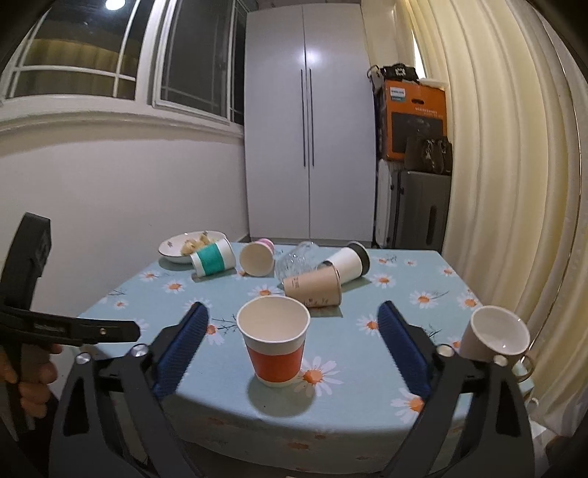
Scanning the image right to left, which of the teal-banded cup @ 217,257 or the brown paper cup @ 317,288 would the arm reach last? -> The teal-banded cup
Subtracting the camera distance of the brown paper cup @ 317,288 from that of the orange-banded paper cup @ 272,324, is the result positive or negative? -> Negative
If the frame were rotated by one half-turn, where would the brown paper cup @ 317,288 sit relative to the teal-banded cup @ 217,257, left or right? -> Left
